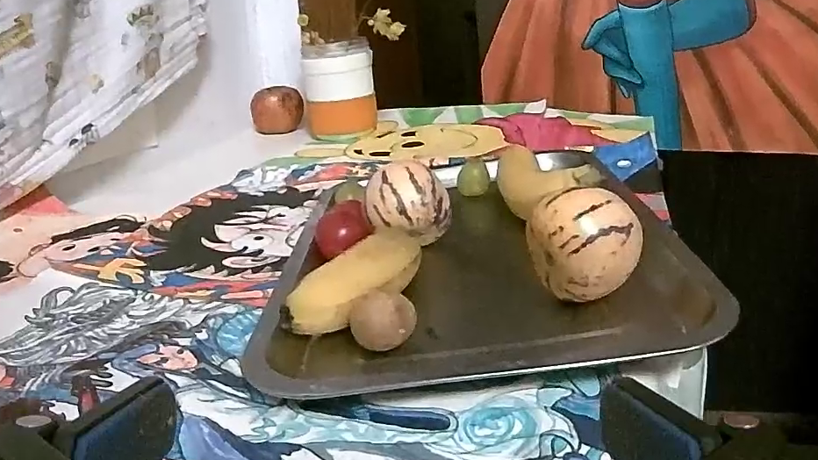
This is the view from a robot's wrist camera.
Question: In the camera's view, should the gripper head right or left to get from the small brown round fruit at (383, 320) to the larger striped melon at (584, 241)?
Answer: right

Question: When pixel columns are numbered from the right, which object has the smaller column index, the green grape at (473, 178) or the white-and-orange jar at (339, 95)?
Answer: the green grape

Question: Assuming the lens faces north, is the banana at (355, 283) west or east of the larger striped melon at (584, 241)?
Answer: west

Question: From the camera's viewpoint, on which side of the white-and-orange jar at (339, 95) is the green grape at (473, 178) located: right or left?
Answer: right

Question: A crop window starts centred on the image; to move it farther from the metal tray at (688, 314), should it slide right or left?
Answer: left

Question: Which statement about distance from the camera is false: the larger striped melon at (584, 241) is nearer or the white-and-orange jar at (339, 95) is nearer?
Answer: the white-and-orange jar is nearer

